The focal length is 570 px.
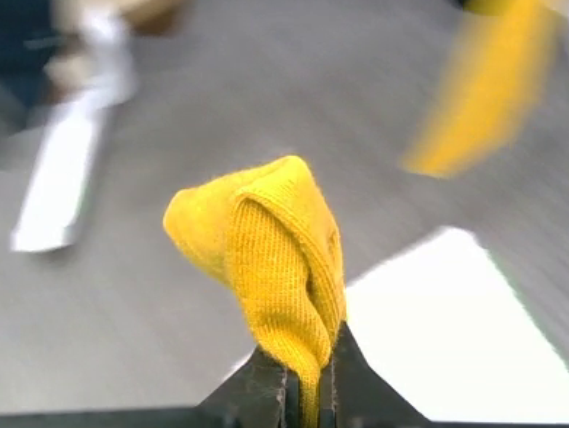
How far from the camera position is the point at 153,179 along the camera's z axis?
48.3 cm

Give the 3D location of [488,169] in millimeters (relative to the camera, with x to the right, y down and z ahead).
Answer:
(179, -39, 493)

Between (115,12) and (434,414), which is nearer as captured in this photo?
(434,414)

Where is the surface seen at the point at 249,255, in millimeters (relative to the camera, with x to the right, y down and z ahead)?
(-6, 7, 102)

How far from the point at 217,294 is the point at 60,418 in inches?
15.48

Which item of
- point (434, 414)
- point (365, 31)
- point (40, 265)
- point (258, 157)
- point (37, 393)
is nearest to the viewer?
point (434, 414)

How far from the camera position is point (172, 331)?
1.335ft

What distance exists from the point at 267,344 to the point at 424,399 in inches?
10.56

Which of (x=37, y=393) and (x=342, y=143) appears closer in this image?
(x=37, y=393)

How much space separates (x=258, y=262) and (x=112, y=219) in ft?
1.252

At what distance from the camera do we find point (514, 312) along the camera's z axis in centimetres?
37.7

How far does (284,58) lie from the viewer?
0.568m

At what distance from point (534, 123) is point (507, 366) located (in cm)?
26.5

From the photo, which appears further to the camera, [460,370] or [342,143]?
[342,143]

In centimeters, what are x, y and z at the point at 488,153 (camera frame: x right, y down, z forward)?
(18.2, -5.4, 50.4)

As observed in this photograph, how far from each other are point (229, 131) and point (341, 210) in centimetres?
12.6

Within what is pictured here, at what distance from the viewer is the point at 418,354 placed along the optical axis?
0.356 meters

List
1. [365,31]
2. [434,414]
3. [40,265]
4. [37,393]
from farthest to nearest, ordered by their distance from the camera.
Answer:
[365,31] → [40,265] → [37,393] → [434,414]

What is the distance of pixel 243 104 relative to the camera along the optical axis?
20.99 inches

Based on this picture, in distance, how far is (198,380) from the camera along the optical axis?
15.18 inches

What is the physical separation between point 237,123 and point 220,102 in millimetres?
29

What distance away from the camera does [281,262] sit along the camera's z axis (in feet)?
0.331

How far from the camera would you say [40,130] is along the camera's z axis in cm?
51.2
